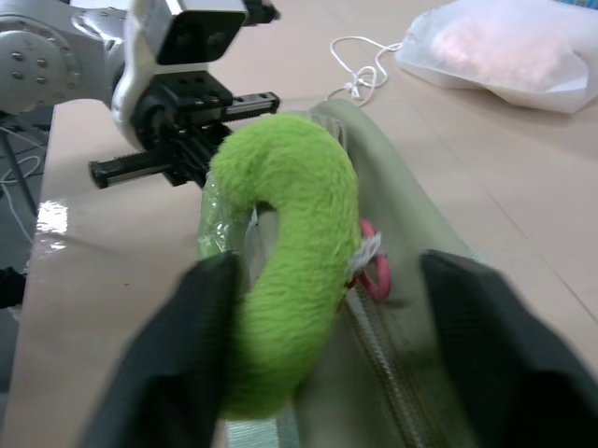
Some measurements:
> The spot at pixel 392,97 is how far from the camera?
426 mm.
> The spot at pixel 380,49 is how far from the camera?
504 mm.
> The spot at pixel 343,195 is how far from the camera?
92 mm.
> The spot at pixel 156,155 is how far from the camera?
207 mm.
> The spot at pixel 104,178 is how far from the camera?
188 mm.
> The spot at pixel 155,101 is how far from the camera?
197 mm.
